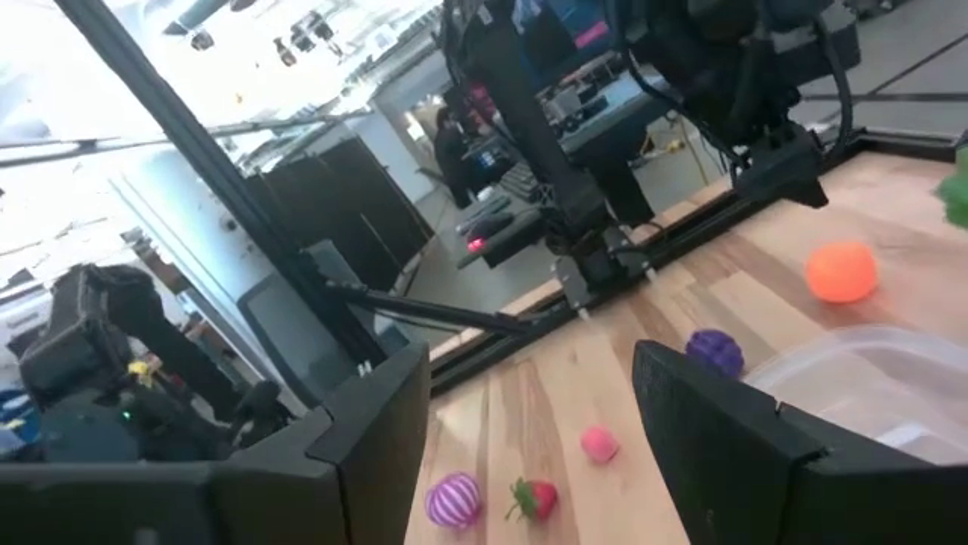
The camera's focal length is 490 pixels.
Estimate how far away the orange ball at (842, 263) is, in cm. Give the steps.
True size ≈ 5.5 cm
Opposite edges: (842, 241), (842, 303)
Size in pixels = 303 - 241 = 62 px
Distance = focal length × true size / size in pixels = 490 × 5.5 / 62 = 43.5 cm
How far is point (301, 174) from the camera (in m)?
4.349
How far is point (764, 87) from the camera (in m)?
0.357
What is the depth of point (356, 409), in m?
0.073
